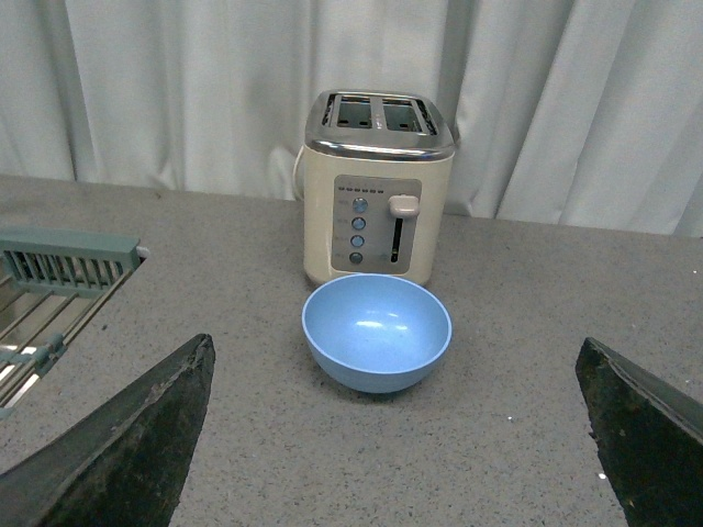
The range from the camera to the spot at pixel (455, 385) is 0.414 m.
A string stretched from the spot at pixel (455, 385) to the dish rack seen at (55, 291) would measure 0.547 m.
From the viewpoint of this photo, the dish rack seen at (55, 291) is 0.602 m away.
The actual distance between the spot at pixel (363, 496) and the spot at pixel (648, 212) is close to 0.650 m.
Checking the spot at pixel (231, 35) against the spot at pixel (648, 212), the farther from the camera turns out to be the spot at pixel (648, 212).
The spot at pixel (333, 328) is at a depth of 0.440 m.
